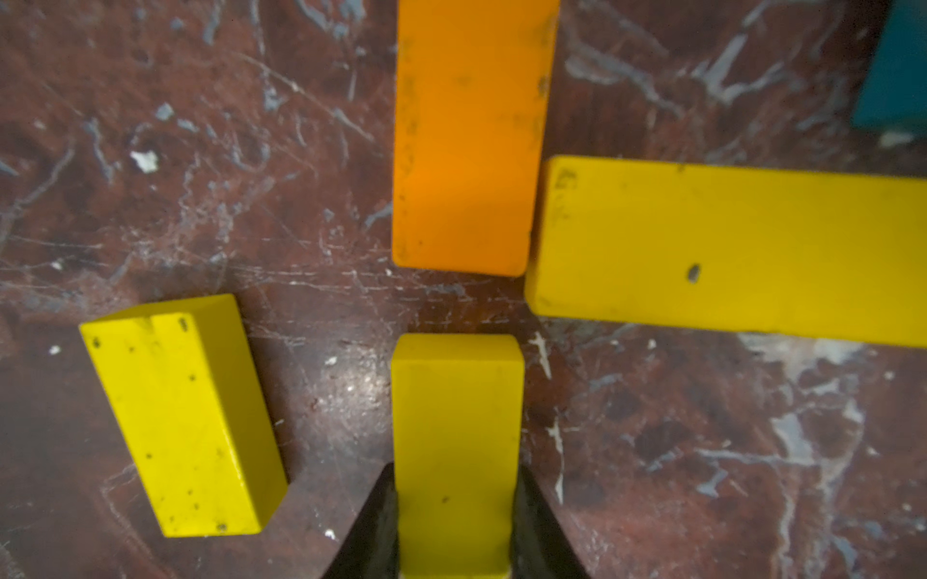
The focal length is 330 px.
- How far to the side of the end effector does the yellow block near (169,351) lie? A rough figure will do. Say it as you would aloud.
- Left by sixty-seven millimetres
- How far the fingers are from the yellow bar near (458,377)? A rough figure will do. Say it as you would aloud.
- Thirty-nine millimetres
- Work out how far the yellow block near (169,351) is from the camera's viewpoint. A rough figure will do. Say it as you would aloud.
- Seventy-seven millimetres
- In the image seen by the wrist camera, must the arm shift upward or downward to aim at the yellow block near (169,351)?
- Up
